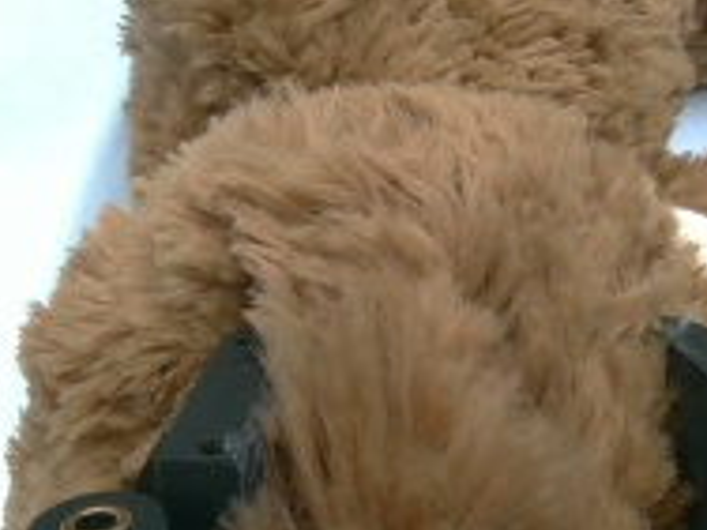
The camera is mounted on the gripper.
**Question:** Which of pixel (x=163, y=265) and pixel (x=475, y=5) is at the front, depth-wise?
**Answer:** Going with pixel (x=163, y=265).

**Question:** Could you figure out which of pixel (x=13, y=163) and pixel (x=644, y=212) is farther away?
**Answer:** Pixel (x=13, y=163) is farther.

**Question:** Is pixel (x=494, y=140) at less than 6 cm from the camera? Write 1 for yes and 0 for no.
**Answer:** 0

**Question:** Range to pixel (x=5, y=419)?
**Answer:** It's 21.6 cm away.

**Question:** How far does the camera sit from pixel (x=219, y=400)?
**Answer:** I'd say 8.7 cm.

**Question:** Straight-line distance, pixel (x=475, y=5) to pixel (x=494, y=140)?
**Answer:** roughly 6.7 cm

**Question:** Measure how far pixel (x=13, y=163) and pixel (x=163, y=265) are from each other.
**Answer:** Close to 18.3 cm.

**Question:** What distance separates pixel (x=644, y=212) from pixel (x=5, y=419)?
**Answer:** Roughly 17.4 cm in a straight line.

